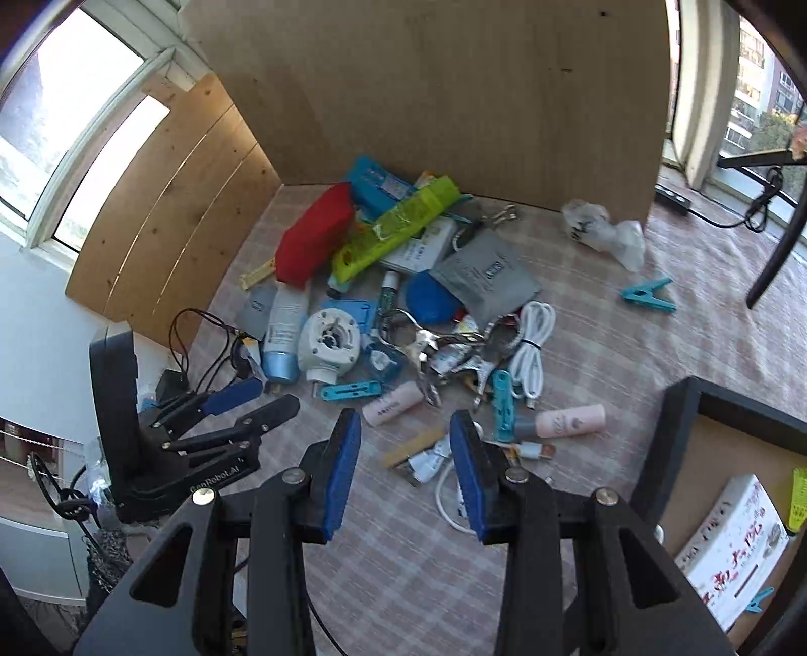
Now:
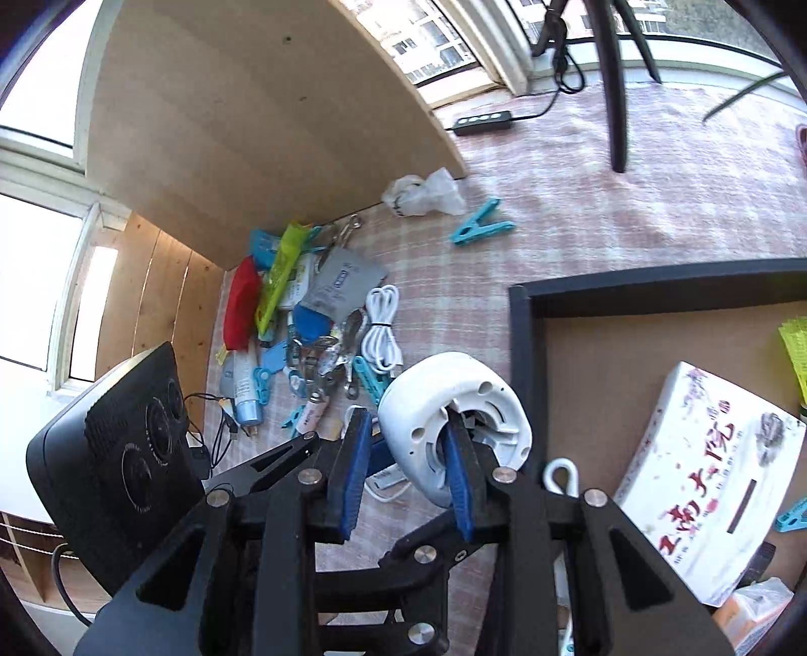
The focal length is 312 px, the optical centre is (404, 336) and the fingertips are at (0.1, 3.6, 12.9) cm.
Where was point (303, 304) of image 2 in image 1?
[436, 276]
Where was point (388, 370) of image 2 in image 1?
[528, 397]
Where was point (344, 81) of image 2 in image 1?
[620, 90]
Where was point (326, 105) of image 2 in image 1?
[582, 92]
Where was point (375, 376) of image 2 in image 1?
[511, 398]
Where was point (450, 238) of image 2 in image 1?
[621, 290]
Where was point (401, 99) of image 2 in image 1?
[652, 144]
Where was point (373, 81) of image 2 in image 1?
[645, 112]
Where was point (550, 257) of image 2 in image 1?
[691, 352]
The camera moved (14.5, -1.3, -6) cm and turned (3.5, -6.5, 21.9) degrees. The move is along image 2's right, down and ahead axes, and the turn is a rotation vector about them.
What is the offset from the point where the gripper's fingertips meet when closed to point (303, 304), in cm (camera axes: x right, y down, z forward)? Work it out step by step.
In image 1: (436, 276)
Lens distortion: small
With the camera's turn undone = (436, 276) rotated by (-3.5, 6.5, -21.9) degrees = (450, 280)
Parallax in x = 450 − 303 = 147 px
Pixels from centre = 450 − 404 = 46 px
Depth = (focal length × move right − pixels from centre × move ahead) / parallax = (312 × 14.5 − 46 × (-6)) / 147 = (4524 − (-276)) / 147 = 4800 / 147 = 32.7 cm
Right of the camera ≈ -11.0 cm
Down from the camera ≈ -3.5 cm
From the fingertips = (right, down, depth) − fingertips = (-11.0, -3.5, 32.7) − (0.1, 3.6, 12.9) = (-11.1, -7.1, 19.8) cm
If I closed now, would that point be between the fingertips? no
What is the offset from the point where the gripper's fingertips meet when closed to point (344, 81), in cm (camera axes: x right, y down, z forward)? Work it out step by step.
In image 1: (620, 90)
Lens distortion: too large to triangulate
Depth by eye ≈ 18.7 cm
Right of the camera ≈ -4.9 cm
Down from the camera ≈ -20.8 cm
From the fingertips = (right, down, depth) − fingertips = (-4.9, -20.8, 18.7) − (0.1, 3.6, 12.9) = (-5.0, -24.4, 5.8) cm
If I closed now, would that point be between the fingertips? no
